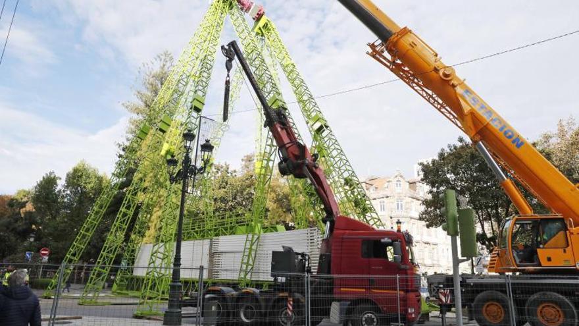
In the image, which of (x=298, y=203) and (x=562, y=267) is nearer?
(x=562, y=267)

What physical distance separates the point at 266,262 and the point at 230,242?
11.6ft

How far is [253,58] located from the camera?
23594mm

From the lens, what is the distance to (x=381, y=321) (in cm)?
979

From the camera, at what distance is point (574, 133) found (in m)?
25.1

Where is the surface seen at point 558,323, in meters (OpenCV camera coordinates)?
(6.83, 4.08, 9.80)

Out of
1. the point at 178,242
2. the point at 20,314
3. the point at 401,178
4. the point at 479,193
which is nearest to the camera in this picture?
the point at 20,314

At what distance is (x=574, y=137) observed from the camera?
25.0 meters

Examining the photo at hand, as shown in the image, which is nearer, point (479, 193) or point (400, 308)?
point (400, 308)

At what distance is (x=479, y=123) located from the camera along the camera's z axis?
11.2 m

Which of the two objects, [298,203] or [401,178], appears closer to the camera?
[298,203]

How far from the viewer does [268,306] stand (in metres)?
10.4

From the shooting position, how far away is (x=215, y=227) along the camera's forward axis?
79.2ft

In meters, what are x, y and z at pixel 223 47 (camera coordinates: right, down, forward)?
(-2.39, -4.16, 13.95)

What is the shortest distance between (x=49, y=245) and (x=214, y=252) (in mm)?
23335

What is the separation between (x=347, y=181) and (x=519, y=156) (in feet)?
36.5

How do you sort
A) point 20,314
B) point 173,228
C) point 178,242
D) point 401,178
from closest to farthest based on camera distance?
point 20,314 < point 178,242 < point 173,228 < point 401,178

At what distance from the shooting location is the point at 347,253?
34.6 ft

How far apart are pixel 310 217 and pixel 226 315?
19.0m

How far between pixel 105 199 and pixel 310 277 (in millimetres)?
16220

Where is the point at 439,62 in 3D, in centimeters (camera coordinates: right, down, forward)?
(458, -308, 1180)

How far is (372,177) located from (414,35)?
61602mm

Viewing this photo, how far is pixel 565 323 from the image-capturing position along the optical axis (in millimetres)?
9711
